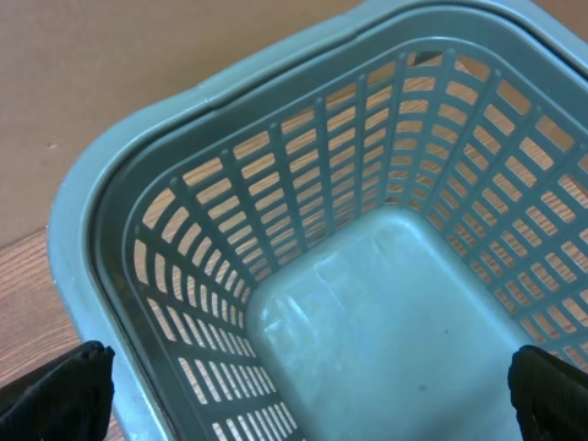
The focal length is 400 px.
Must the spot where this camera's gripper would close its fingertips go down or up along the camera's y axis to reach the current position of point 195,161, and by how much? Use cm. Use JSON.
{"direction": "up", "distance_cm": 6.8}

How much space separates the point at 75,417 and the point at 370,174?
1.073 feet

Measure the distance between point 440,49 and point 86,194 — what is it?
22.8 centimetres

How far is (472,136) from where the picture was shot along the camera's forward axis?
308 mm

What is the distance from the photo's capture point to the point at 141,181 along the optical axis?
8.54 inches

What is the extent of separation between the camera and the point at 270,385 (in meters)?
0.377

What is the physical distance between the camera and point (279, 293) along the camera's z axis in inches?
17.24

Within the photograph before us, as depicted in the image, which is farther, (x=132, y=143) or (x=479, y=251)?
(x=479, y=251)

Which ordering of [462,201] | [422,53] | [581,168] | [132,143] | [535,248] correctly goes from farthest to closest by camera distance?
[462,201]
[535,248]
[422,53]
[581,168]
[132,143]

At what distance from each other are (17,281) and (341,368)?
0.392 meters

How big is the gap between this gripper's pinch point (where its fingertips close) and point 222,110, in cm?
15.7

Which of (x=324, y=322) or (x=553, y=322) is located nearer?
(x=553, y=322)

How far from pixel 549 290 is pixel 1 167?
1.744 feet

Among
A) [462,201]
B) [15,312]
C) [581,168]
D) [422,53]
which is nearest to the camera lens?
[581,168]

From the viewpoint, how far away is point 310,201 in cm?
35.1

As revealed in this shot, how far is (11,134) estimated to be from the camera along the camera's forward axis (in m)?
0.388

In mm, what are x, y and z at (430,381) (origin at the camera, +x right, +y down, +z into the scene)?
(138, 162, 390)

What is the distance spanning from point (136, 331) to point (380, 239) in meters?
0.313

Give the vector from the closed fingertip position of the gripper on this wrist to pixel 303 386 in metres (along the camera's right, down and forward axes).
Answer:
(0.004, 0.132, 0.303)

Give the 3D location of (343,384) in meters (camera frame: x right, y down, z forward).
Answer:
(0.050, 0.164, 0.396)

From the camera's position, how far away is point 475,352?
39.6cm

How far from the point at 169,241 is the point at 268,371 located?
19.1 cm

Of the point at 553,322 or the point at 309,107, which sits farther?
the point at 553,322

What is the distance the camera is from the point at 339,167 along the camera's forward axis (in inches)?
13.03

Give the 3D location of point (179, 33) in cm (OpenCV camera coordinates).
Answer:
(-10.4, -17.2, 37.0)

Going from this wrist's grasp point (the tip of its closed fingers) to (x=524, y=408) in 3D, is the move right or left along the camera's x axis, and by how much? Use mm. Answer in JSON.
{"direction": "right", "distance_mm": 46}

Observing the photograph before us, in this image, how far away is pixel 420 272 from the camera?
17.10 inches
